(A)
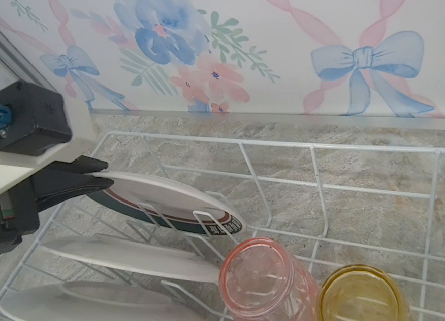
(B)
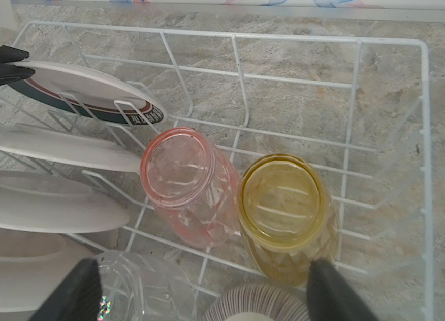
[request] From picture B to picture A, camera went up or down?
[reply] Up
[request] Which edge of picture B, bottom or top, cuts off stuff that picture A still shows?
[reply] Top
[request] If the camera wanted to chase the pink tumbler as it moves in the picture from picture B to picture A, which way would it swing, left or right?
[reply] Right
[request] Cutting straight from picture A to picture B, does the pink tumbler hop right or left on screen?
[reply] Left
